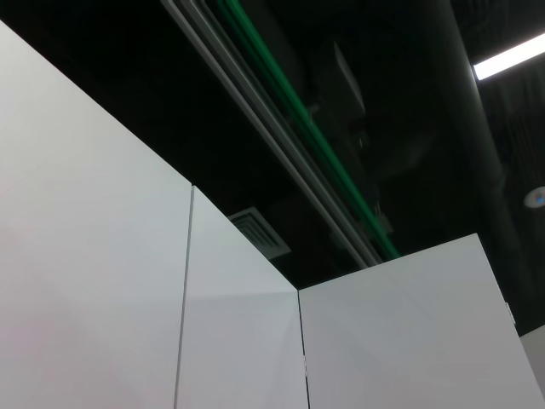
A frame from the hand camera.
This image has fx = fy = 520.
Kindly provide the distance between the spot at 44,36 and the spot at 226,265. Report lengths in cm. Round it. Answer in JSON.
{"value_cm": 204}
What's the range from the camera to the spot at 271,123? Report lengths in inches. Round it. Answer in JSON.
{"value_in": 105}
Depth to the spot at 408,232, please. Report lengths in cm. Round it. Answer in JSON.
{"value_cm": 424}
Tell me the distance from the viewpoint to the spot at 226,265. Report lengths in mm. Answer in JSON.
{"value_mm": 940}
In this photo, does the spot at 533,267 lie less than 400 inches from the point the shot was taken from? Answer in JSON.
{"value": true}
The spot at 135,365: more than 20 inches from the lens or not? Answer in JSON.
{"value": true}
